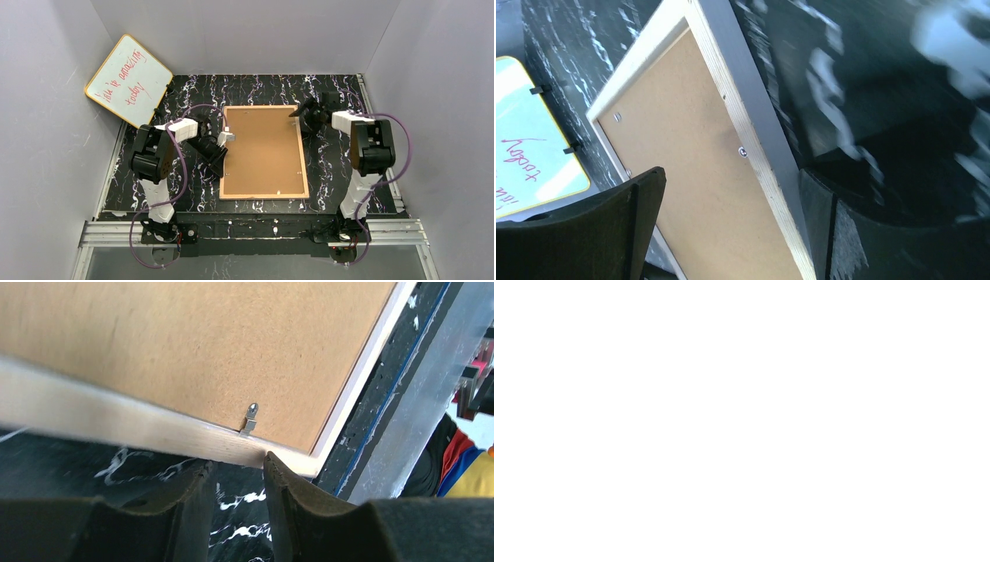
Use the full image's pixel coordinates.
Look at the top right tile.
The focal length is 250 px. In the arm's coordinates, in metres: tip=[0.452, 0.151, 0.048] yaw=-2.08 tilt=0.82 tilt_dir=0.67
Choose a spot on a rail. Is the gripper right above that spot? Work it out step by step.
Rail: pixel (741, 117)
Where the gripper would land: (763, 150)
Gap right in the picture ≈ -0.002 m
Gap up in the picture ≈ 0.032 m
Picture right, in the arm's axes = (cos(yaw), sin(yaw)) = (cos(-2.08), sin(-2.08)) = (-0.487, -0.873)
Picture up, in the arm's axes = (-sin(yaw), cos(yaw)) = (0.873, -0.487)
Move = gap right × picture right + gap up × picture up = -0.002 × (-0.487, -0.873) + 0.032 × (0.873, -0.487) = (0.029, -0.014) m
Goal = tip + move = (0.452, 0.151) + (0.029, -0.014) = (0.481, 0.137) m
Distance to move = √(0.029² + (-0.014)²) = 0.032 m
Lined up (within 0.02 m)? 0.032 ≥ 0.02, so no
